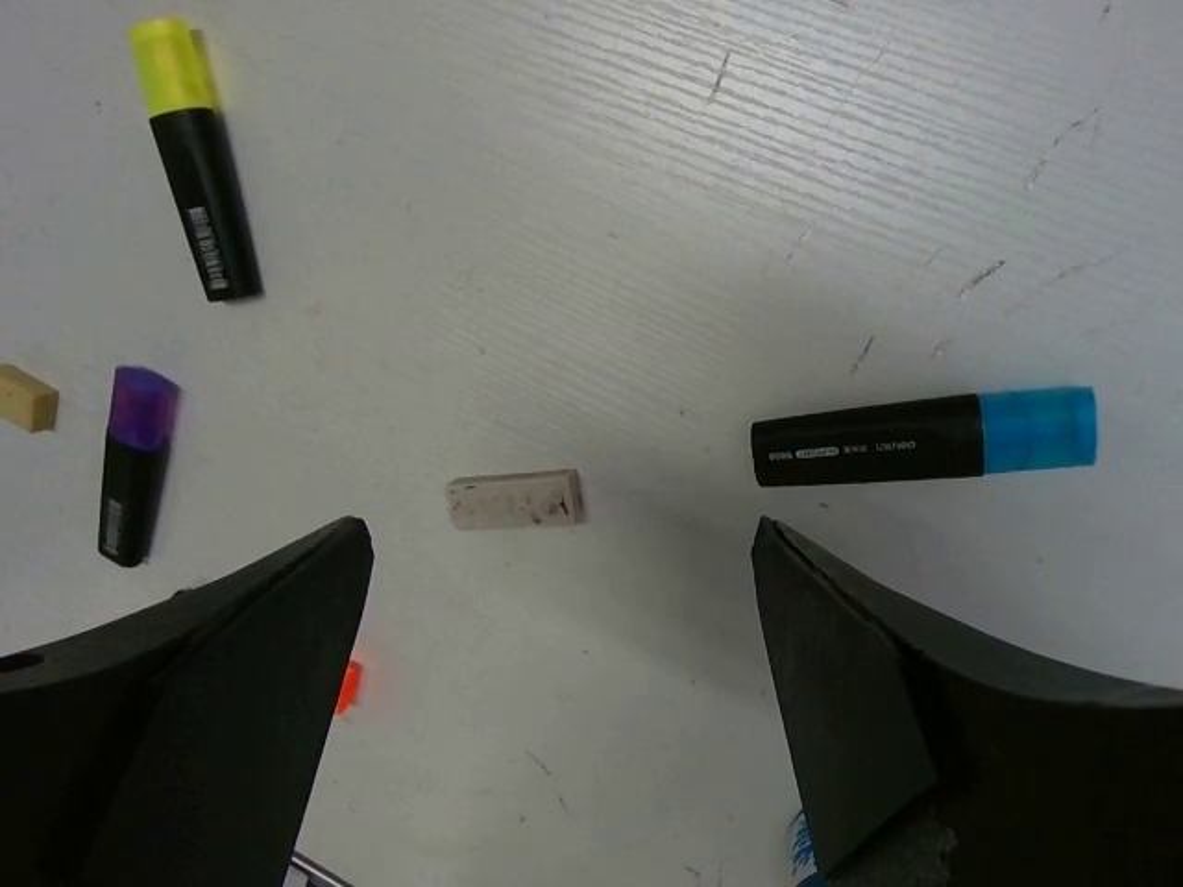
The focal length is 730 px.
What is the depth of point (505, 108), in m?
0.256
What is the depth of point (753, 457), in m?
0.255
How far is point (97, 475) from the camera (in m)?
0.365
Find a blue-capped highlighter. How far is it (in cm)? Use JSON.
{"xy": [967, 435], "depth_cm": 23.0}
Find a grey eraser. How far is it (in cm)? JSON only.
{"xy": [544, 498], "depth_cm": 28.3}
